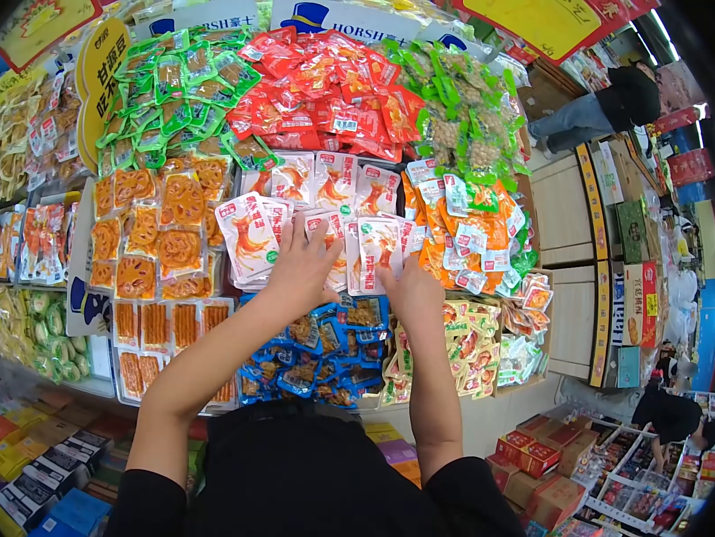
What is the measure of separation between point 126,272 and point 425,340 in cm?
47.7

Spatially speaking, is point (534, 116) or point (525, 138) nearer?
point (525, 138)

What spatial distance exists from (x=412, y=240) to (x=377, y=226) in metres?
0.069

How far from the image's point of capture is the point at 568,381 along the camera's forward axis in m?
1.851

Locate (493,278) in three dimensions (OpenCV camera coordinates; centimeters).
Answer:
(28.4, 1.9, 52.6)

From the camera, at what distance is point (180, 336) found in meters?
0.449

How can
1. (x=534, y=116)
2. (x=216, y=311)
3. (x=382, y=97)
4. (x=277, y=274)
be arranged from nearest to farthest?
(x=277, y=274)
(x=382, y=97)
(x=216, y=311)
(x=534, y=116)

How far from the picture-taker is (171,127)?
34.5cm

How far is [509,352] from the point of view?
0.653m

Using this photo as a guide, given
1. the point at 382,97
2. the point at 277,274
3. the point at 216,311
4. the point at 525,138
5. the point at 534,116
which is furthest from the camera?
the point at 534,116

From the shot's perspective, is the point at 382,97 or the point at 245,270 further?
the point at 382,97

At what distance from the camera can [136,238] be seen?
0.343 metres

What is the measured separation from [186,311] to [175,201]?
22.3cm

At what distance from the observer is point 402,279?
1.300 ft

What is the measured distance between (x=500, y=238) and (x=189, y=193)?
56.8cm

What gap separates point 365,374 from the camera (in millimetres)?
590

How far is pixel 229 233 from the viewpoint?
36.9cm

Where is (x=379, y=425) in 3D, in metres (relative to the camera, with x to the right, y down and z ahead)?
(0.126, 0.837, 1.311)

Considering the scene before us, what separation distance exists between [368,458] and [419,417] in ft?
0.631

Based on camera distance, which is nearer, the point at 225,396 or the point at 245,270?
the point at 245,270

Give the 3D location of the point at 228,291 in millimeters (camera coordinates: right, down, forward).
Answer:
(-231, 40, 457)

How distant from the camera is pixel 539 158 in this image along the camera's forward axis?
2129 mm

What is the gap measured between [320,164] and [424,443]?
1.607 ft
